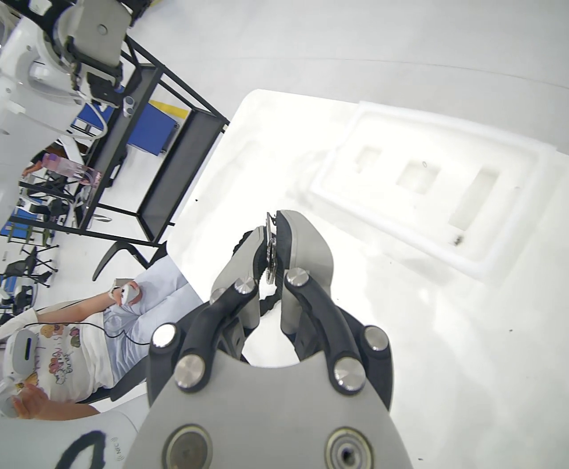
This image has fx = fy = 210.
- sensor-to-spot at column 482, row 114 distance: 78.4 cm
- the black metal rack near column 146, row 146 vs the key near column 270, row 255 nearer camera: the key
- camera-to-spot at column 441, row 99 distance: 88.0 cm
